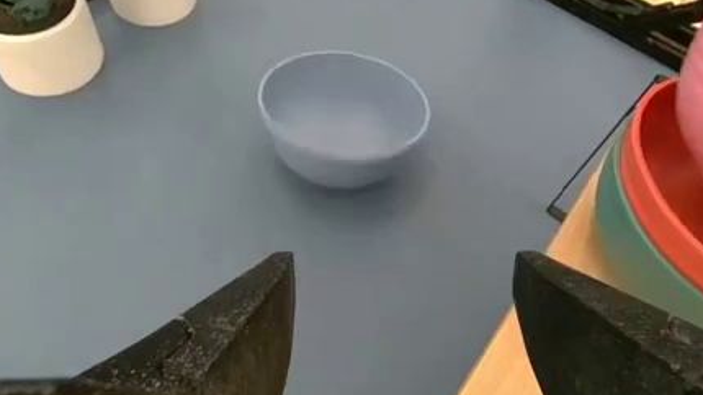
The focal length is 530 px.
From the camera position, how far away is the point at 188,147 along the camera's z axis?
0.508 metres

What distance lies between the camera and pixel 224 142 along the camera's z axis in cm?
51.7

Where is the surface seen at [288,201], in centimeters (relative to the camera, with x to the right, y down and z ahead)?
(-5.8, 0.4, 49.2)

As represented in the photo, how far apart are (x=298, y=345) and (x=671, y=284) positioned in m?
0.268

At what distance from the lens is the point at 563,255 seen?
1.090 feet

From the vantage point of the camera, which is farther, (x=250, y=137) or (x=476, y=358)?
(x=250, y=137)

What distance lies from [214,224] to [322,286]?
4.36 inches

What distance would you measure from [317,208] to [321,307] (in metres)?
0.096

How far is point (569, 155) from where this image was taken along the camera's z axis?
1.861 feet

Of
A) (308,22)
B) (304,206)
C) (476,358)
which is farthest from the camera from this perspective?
(308,22)

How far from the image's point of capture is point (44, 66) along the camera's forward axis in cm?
48.9

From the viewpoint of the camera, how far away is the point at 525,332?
0.100m

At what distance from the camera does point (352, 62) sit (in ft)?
1.755

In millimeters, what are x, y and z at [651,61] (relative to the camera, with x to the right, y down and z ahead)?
(386, -176, 668)

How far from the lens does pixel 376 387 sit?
417 mm

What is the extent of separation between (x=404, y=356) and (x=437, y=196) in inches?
6.35

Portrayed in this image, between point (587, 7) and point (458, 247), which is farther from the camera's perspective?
point (587, 7)

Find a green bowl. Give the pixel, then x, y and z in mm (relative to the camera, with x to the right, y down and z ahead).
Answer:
[622,239], at (150, 23, 290)
